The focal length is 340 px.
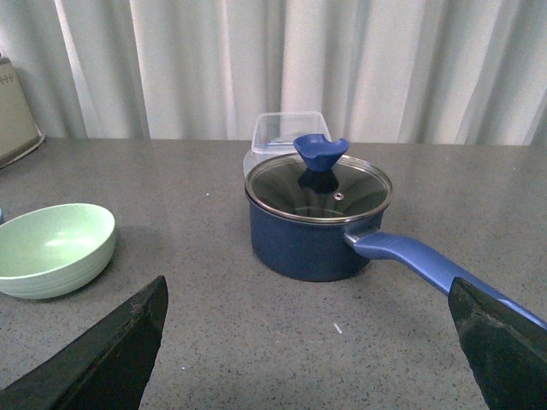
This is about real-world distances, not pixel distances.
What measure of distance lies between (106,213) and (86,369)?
37.6cm

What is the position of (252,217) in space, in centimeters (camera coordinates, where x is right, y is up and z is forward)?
(-2.4, -0.9, 38.4)

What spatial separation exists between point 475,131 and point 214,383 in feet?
2.552

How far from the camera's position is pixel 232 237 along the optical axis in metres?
0.450

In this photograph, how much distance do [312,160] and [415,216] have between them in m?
0.229

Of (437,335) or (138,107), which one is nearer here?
(437,335)

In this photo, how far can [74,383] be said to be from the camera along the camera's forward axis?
0.062 m

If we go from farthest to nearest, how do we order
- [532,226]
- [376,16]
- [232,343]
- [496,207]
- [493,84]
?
[493,84]
[376,16]
[496,207]
[532,226]
[232,343]

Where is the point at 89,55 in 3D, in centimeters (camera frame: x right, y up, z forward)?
(-36.9, 30.7, 67.4)

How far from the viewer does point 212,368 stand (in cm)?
28.7

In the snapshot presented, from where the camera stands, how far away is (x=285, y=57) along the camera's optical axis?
0.687 metres

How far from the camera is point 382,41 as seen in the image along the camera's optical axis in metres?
0.652

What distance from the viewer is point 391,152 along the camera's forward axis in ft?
2.313

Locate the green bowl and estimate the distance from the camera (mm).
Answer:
(53,248), 406 mm

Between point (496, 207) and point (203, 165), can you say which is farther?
point (203, 165)

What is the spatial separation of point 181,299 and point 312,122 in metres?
0.494

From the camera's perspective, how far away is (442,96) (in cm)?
72.6

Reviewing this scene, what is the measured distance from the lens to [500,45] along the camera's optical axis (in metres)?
0.663
